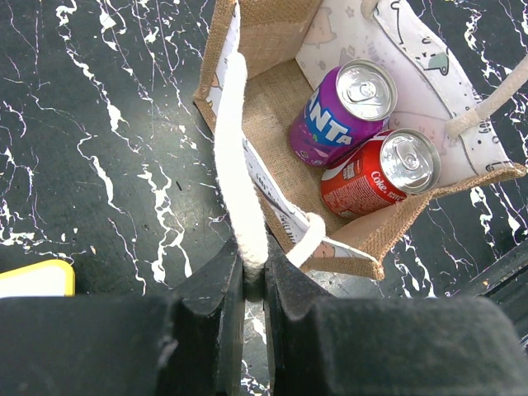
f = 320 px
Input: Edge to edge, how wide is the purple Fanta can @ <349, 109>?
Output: 6.0 centimeters
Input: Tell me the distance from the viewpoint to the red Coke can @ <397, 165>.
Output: 24.7 centimeters
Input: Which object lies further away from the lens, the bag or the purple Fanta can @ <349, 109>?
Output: the bag
